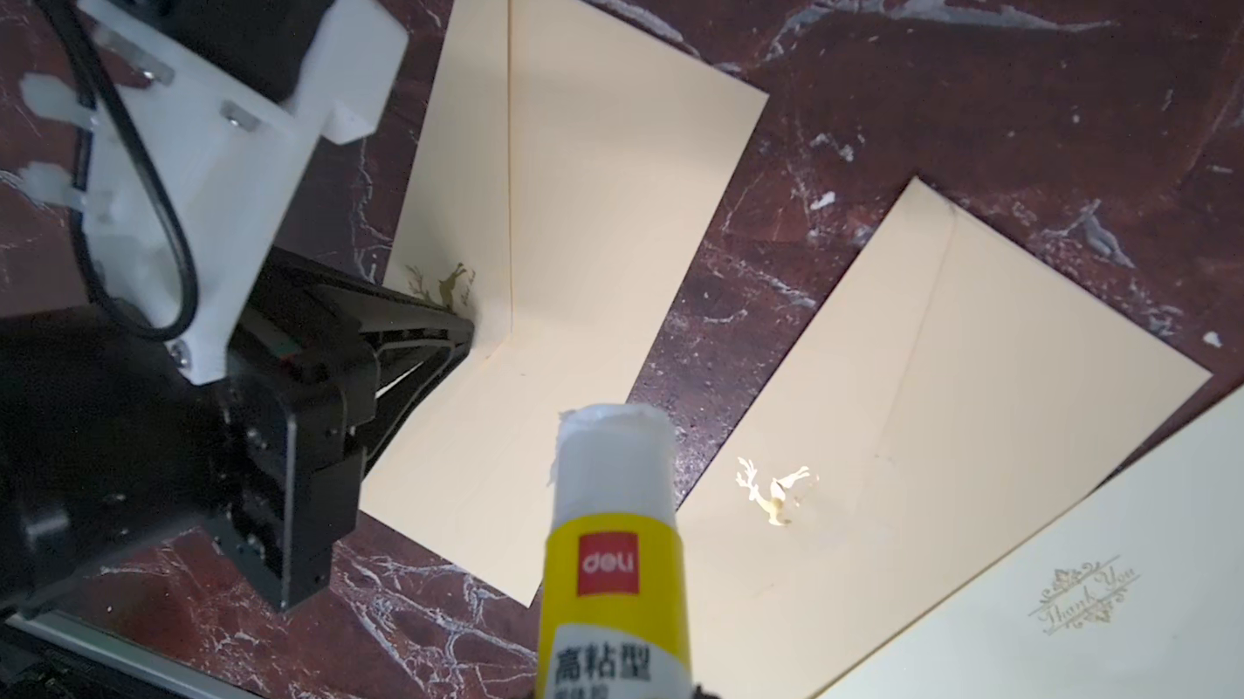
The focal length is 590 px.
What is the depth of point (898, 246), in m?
0.194
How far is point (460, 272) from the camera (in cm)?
23.4
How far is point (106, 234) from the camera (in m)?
0.122
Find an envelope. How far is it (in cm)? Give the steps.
Pixel: (964, 392)
Opposite edges: (756, 401), (984, 568)
Apparent size = sqrt((984 - 756)^2 + (568 - 401)^2) = 283 px
Physical size: about 10.2 cm
Distance from the camera = focal length * physical size / apparent size = 590 * 10.2 / 283 = 21.3 cm
